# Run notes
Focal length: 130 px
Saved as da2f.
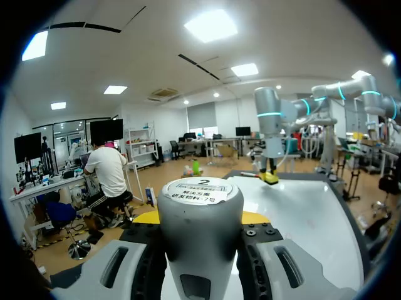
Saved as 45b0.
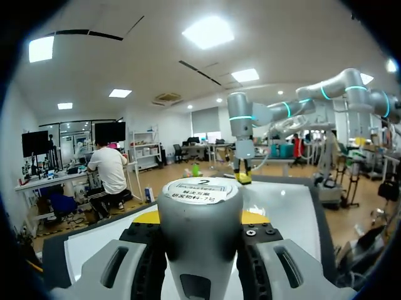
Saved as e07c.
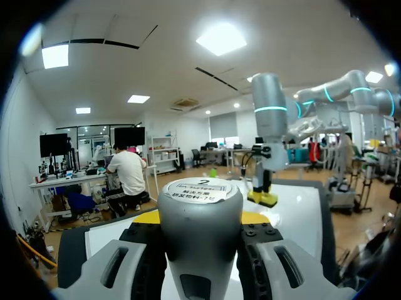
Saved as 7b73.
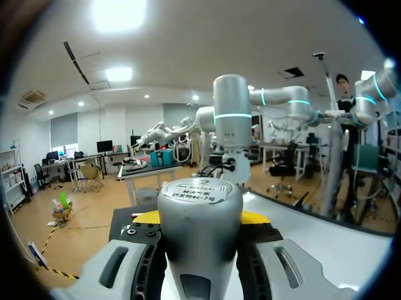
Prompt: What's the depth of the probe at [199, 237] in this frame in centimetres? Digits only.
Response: 6.0

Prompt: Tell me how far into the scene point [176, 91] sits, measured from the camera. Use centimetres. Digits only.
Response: 385.8

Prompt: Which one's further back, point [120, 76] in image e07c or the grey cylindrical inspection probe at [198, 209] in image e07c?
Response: point [120, 76] in image e07c

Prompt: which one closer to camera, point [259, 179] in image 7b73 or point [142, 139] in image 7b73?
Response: point [142, 139] in image 7b73

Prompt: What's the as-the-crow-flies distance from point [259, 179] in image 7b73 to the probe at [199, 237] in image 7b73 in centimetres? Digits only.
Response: 315.5

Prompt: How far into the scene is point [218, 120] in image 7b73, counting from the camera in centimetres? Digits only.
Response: 32.5

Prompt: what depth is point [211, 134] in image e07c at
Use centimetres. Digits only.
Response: 619.6

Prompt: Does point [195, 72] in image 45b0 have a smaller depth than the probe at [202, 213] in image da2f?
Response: No

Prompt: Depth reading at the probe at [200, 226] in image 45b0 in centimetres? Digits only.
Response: 5.9

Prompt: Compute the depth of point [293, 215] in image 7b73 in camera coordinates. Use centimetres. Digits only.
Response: 36.7

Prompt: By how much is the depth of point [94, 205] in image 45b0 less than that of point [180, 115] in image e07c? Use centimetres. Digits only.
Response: 445.7

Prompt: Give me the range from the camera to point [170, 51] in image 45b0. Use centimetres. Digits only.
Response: 176.9

